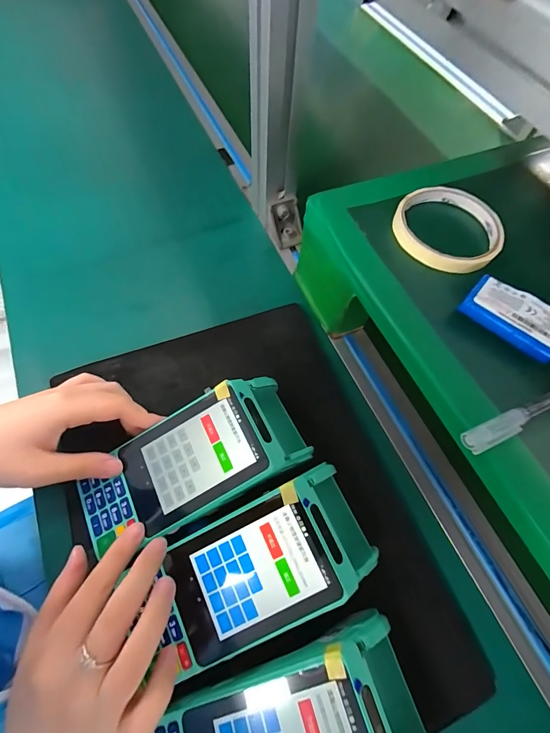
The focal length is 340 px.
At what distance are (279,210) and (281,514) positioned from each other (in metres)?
0.328

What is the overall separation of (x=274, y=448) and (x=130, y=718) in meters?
0.156

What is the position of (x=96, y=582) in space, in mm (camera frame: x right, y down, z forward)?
(-109, 131, 206)

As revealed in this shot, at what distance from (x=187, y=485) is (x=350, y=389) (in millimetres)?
176

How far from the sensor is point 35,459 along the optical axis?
0.224 metres

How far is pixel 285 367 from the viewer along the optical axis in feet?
1.122

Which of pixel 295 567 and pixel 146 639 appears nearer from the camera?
pixel 146 639

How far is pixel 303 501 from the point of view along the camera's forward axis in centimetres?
22.0

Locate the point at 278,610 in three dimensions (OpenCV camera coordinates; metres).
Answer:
(0.002, 0.149, 0.207)

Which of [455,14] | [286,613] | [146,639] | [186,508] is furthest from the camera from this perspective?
[455,14]

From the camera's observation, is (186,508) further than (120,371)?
No

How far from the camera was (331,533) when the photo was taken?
21.5 centimetres

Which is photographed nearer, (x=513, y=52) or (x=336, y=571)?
(x=336, y=571)

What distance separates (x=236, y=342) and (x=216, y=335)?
22 mm

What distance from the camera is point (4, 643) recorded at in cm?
23.3

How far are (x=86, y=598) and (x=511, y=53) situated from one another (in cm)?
46.6

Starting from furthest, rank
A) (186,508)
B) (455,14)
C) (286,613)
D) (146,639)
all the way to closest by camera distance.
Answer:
1. (455,14)
2. (186,508)
3. (286,613)
4. (146,639)

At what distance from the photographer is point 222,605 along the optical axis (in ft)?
0.705

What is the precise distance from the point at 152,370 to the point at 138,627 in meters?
0.201

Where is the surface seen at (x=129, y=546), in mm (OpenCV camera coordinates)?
(-96, 118, 222)

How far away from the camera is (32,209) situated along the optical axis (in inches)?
41.41

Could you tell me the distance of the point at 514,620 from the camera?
25.3 centimetres

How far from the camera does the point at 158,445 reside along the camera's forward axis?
252mm
